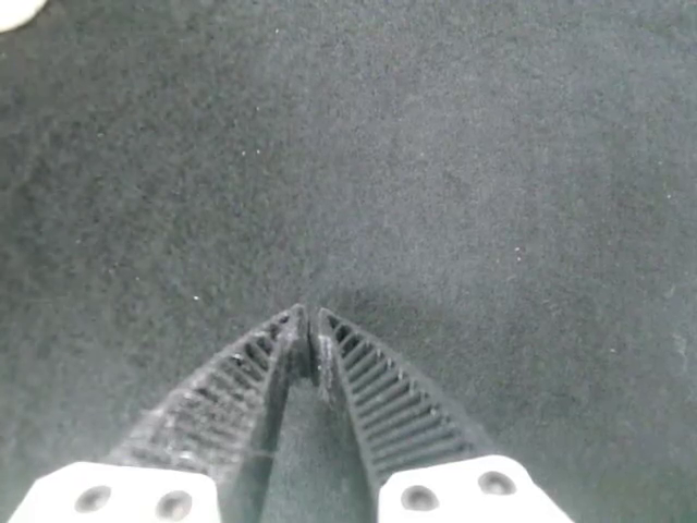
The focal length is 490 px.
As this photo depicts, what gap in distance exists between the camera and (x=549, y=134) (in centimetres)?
15.3

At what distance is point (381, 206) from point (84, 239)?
8.2 centimetres

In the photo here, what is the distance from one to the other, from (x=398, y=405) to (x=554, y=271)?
79 millimetres

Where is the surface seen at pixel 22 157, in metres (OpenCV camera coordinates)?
(-0.086, -0.026, 0.133)

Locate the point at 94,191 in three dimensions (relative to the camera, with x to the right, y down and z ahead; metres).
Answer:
(-0.067, -0.017, 0.135)

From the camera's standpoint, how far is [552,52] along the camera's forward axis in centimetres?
15.8

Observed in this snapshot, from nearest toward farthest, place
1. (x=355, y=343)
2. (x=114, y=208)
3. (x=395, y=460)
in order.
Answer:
(x=395, y=460), (x=355, y=343), (x=114, y=208)

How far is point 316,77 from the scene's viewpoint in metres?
0.148

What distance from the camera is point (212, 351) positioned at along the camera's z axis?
0.430 feet

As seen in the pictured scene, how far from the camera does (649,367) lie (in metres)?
0.145

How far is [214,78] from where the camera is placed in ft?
0.472

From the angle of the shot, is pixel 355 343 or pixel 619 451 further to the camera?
pixel 619 451

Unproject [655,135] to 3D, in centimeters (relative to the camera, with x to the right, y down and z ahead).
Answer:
(9.9, -3.7, 15.8)

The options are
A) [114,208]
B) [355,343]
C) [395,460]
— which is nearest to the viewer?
[395,460]

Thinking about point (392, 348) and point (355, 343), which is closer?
point (355, 343)

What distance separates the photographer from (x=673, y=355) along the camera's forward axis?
147 mm

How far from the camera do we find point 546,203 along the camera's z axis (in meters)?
0.150

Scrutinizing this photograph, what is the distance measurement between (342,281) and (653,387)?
0.313 ft

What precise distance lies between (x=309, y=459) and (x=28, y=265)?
8.9 cm

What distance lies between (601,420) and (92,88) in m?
0.171

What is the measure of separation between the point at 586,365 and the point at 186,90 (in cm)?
13.9

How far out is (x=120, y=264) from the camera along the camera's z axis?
13.3cm
